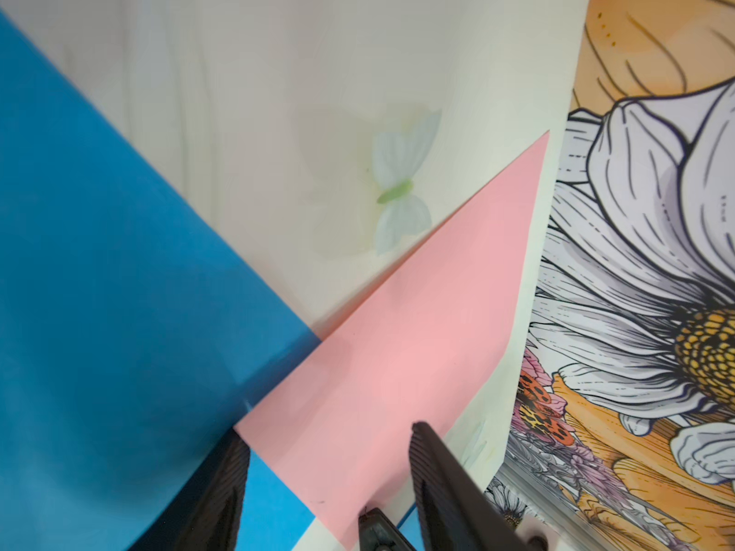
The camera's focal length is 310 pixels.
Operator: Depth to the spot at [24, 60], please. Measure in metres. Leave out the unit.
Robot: 0.036
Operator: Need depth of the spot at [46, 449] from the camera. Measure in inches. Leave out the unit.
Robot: 2.2
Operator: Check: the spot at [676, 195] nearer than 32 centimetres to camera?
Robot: Yes.
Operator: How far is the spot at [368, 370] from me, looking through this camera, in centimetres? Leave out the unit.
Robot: 13.0
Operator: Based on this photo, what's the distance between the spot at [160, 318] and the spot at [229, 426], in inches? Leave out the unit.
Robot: 1.7
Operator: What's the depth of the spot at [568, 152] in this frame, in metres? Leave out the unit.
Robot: 0.215
